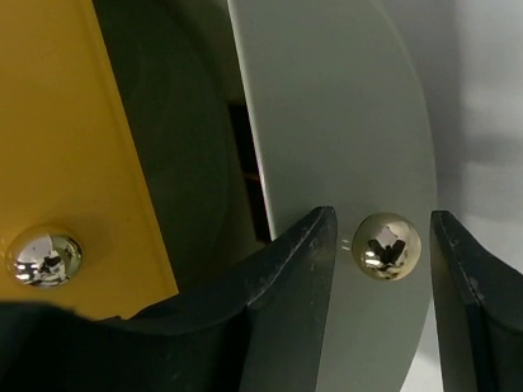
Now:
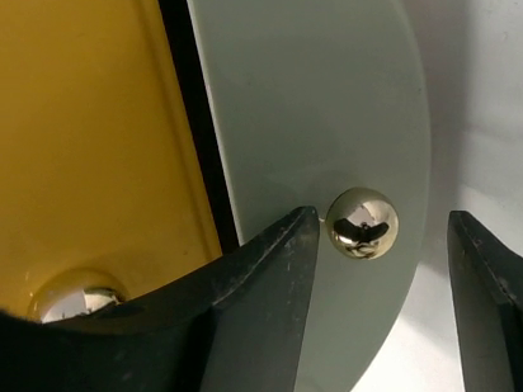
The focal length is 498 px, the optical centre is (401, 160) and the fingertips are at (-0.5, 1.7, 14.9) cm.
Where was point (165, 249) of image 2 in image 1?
[112, 215]
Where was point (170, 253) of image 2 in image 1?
[116, 218]
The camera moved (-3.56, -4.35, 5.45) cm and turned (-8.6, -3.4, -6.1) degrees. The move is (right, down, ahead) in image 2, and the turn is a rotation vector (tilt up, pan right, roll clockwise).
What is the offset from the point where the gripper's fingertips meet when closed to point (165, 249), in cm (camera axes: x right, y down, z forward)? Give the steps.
In image 1: (112, 215)
Lens distortion: small
With the camera's turn undone = (112, 215) rotated by (8.6, 3.4, 6.1) degrees = (150, 111)
Disparity in y = 111 − 249 = -138 px
Pixels from centre = 111 − 160 = -49 px
Depth = (focal length × move down − pixels from centre × move ahead) / disparity = (498 × (-4.35) − (-49) × 5.45) / (-138) = (-2166.3 − (-267.05)) / (-138) = -1899.25 / (-138) = 13.8 cm
Right of the camera = (x − centre x) × depth / focal length = (165 − 401) × 13.8 / 498 = -6.5 cm
Down from the camera = (y − centre y) × depth / focal length = (249 − 160) × 13.8 / 498 = 2.5 cm
Offset = (right, down, depth) − fingertips = (-6.5, 2.5, 13.8) − (-0.5, 1.7, 14.9) = (-6.0, 0.8, -1.1) cm
If I closed now, would that point be between the fingertips? no
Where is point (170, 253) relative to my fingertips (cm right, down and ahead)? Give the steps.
In image 1: (116, 218)
Lens distortion: small
With the camera's turn undone = (116, 218) rotated by (8.6, 3.4, 6.1) degrees = (154, 114)
Disparity in y = 114 − 253 = -139 px
Pixels from centre = 114 − 160 = -46 px
Depth = (focal length × move down − pixels from centre × move ahead) / disparity = (498 × (-4.35) − (-46) × 5.45) / (-139) = (-2166.3 − (-250.7)) / (-139) = -1915.6 / (-139) = 13.8 cm
Right of the camera = (x − centre x) × depth / focal length = (170 − 401) × 13.8 / 498 = -6.4 cm
Down from the camera = (y − centre y) × depth / focal length = (253 − 160) × 13.8 / 498 = 2.6 cm
Offset = (right, down, depth) − fingertips = (-6.4, 2.6, 13.8) − (-0.5, 1.7, 14.9) = (-5.9, 0.9, -1.1) cm
If I closed now, would that point be between the fingertips? no
